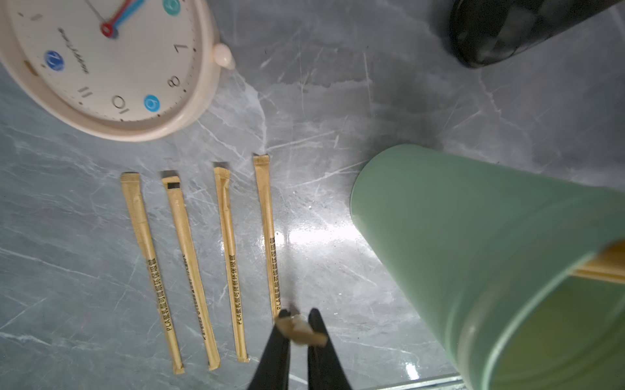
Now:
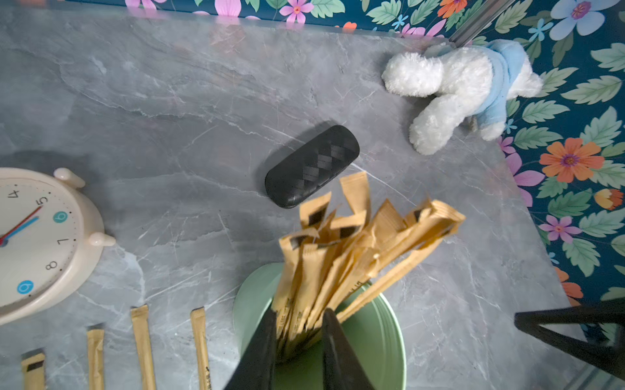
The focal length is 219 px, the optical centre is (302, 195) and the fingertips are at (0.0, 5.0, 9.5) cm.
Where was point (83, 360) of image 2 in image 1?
[212, 192]
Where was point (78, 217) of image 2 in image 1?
[198, 11]
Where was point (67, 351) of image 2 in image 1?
[197, 179]
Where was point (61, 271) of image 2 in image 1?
[185, 93]
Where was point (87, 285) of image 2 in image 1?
[207, 116]
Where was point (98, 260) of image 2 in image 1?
[217, 86]
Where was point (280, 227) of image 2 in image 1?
[439, 95]
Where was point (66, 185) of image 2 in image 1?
out of view
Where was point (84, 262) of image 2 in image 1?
[208, 86]
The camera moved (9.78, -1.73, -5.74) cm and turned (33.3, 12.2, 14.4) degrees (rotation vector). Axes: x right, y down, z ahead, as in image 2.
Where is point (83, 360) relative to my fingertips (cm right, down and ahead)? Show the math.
In image 1: (212, 192)
Lens distortion: small
With the camera's turn undone = (212, 192) rotated by (-33.3, -12.2, -14.4) degrees = (142, 387)
Disparity in x = 142 - 83 = 59 px
Pixels from centre = 142 - 302 = -160 px
Depth = (focal length × move right - pixels from centre × move ahead) / disparity = (219 × 9.78 - (-160) × (-5.74)) / 59 = (2141.82 - 918.4) / 59 = 1223.42 / 59 = 20.7 cm
Right of the camera ≈ -20.8 cm
Down from the camera ≈ 14.7 cm
From the fingertips = (right, down, depth) - fingertips = (-20.8, 14.7, 20.7) - (0.0, 5.0, 9.5) = (-20.8, 9.7, 11.2) cm
Is that point where the fingertips would close? no
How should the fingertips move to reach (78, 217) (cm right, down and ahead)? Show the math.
In image 1: (198, 11)
Lens distortion: small
With the camera's turn undone = (198, 11) rotated by (-33.3, -12.2, -14.4) degrees = (141, 189)
Disparity in x = 141 - 78 = 63 px
Pixels from centre = 141 - 302 = -161 px
Depth = (focal length × move right - pixels from centre × move ahead) / disparity = (219 × 9.78 - (-161) × (-5.74)) / 63 = (2141.82 - 924.14) / 63 = 1217.68 / 63 = 19.3 cm
Right of the camera ≈ -19.8 cm
Down from the camera ≈ 1.8 cm
From the fingertips = (right, down, depth) - fingertips = (-19.8, 1.8, 19.3) - (0.0, 5.0, 9.5) = (-19.8, -3.2, 9.8) cm
Is that point where the fingertips would close? no
